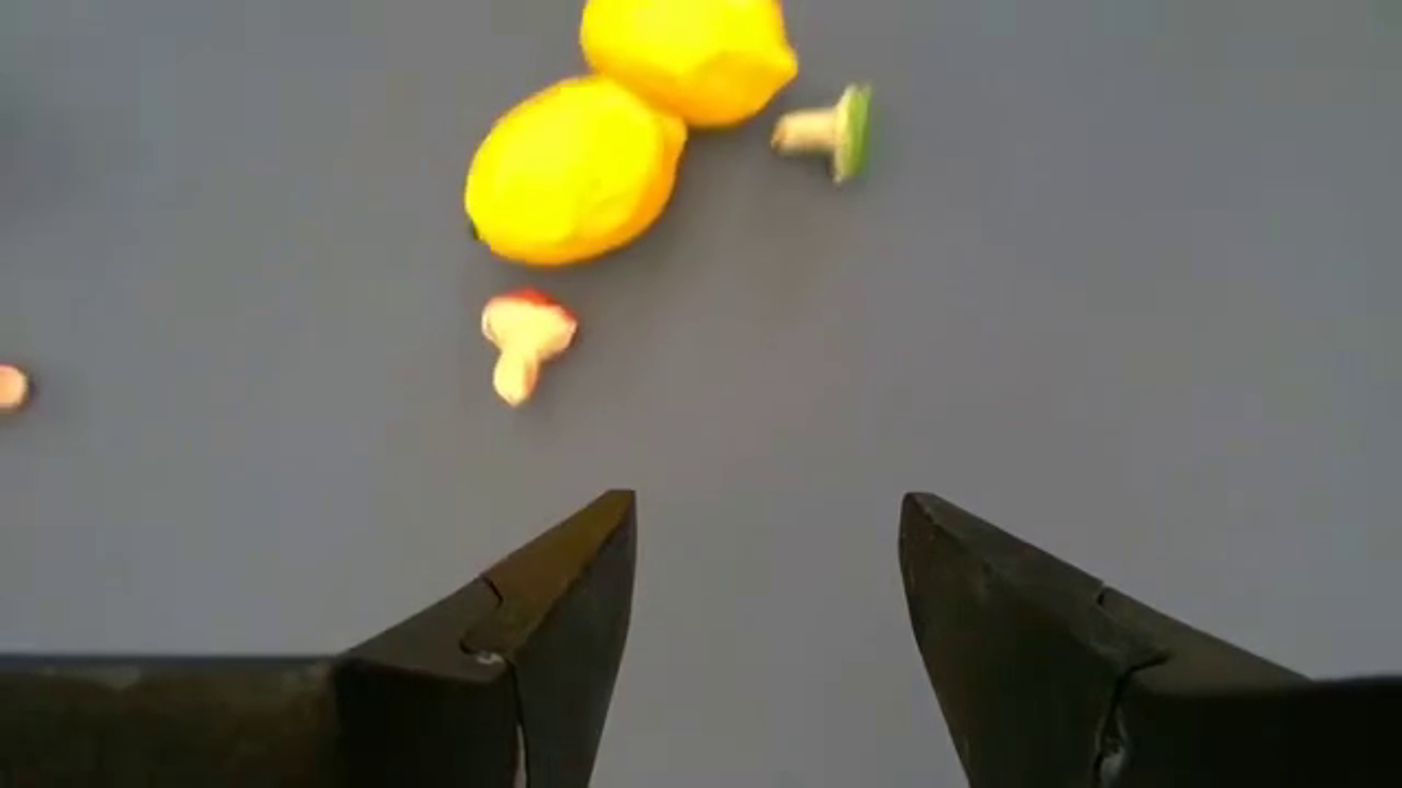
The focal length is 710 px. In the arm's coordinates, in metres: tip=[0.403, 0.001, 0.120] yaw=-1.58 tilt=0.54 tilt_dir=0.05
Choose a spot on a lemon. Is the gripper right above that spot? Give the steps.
Lemon: pixel (572, 174)
Where the gripper would land: (754, 531)
Error right in the picture: about -0.052 m
Error up in the picture: about 0.103 m
Picture right, in the arm's axes = (cos(yaw), sin(yaw)) = (cos(-1.58), sin(-1.58)) = (-0.009, -1.000)
Picture up, in the arm's axes = (-sin(yaw), cos(yaw)) = (1.000, -0.009)
Move = error right * picture right + error up * picture up = -0.052 * (-0.009, -1.000) + 0.103 * (1.000, -0.009) = (0.103, 0.051) m
Goal = tip + move = (0.403, 0.001) + (0.103, 0.051) = (0.506, 0.052) m
Distance to move = sqrt(0.103^2 + 0.051^2) = 0.115 m
Lined up (within 0.02 m)? 0.115 >= 0.02, so no
